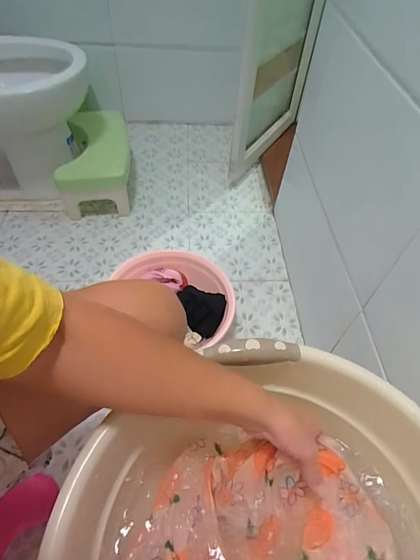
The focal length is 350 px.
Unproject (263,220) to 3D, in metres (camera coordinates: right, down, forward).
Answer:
(0.186, -0.208, 1.228)

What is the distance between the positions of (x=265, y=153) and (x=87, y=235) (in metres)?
0.800

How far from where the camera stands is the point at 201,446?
1.520ft

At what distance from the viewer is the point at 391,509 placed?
42.1 centimetres

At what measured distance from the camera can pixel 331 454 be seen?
0.412 m

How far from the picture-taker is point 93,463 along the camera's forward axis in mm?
348

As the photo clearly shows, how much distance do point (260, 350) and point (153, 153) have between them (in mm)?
1290

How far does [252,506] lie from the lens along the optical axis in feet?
1.342

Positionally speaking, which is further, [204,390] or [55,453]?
[55,453]

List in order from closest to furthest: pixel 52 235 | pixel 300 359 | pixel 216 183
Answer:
pixel 300 359
pixel 52 235
pixel 216 183

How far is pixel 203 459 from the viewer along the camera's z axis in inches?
17.79

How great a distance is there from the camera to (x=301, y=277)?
1225mm

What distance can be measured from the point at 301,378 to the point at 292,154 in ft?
2.942

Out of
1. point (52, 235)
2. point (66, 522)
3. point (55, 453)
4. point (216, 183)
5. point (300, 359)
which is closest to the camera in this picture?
point (66, 522)

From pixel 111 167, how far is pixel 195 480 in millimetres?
930

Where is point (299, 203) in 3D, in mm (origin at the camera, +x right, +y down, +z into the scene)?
(310, -267, 1223)

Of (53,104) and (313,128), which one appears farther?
(53,104)

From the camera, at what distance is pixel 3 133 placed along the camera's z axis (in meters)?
1.104

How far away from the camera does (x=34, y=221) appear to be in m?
1.234

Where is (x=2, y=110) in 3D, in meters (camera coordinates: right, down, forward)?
(-0.596, -0.489, 1.012)

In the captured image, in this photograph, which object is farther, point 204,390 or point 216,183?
point 216,183

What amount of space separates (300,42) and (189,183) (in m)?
0.604

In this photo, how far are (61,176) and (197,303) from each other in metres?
0.607
